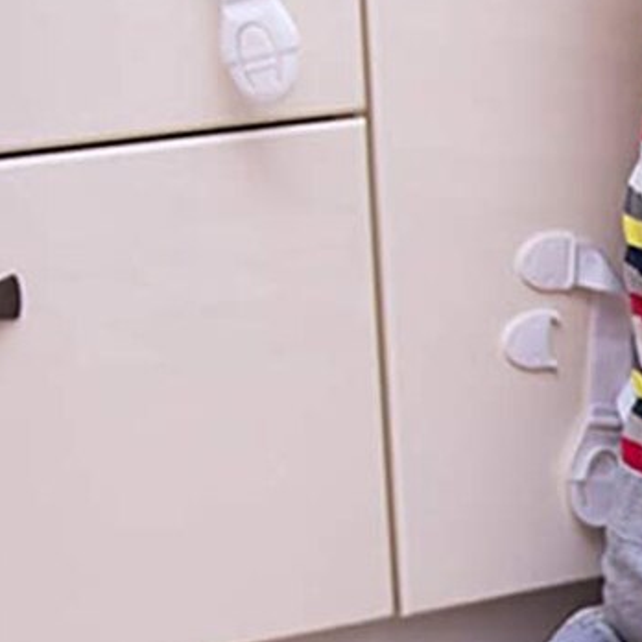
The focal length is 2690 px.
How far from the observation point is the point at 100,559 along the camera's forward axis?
4.76 ft

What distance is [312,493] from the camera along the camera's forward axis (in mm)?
1501

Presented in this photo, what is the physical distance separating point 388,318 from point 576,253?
0.40ft

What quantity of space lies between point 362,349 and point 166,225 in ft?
0.46

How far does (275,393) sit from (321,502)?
7 cm

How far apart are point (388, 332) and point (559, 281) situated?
111 millimetres

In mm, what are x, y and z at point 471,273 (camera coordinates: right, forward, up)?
(85, 1528, 27)

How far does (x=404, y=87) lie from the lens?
149cm

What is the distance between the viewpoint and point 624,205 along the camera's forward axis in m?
1.56

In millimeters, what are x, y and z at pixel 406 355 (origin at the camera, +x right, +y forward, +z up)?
(48, 1515, -19)

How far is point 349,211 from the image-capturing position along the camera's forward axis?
4.88 feet

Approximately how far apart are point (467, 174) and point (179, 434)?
0.73 ft

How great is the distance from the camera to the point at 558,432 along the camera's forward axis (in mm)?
1567

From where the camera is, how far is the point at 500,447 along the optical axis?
5.10 feet

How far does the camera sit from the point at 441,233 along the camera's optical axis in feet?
4.97

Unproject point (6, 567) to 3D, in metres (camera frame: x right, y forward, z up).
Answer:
(-0.17, 1.43, -0.13)

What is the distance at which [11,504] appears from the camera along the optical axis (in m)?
1.42

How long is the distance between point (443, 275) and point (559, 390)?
10 cm
